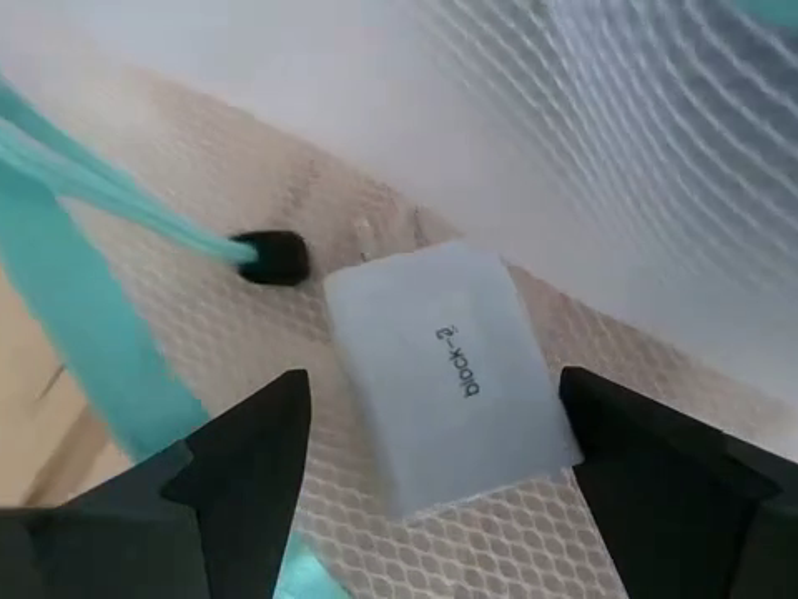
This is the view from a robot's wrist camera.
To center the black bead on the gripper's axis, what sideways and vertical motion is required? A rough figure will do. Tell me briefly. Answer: 36 mm to the left and 23 mm up, then it's aligned.
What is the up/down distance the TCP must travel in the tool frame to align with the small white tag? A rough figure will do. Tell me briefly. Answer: Target offset 8 mm up.
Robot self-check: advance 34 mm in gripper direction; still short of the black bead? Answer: no
